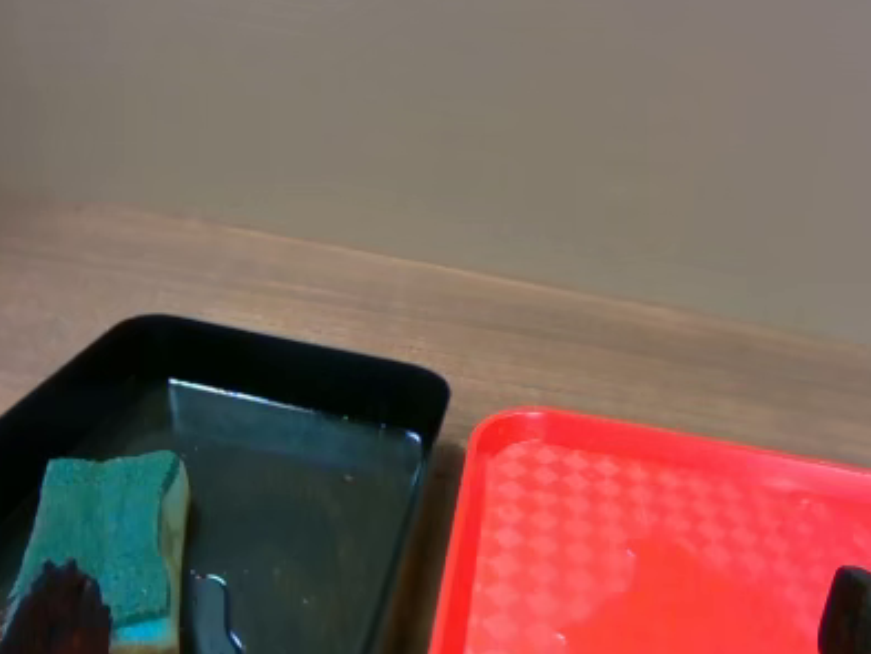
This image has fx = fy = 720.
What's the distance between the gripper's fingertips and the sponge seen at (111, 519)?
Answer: 24.0 cm in a straight line.
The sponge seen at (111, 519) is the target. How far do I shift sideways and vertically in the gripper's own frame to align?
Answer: Shift 14.0 cm to the left and 11.4 cm down.
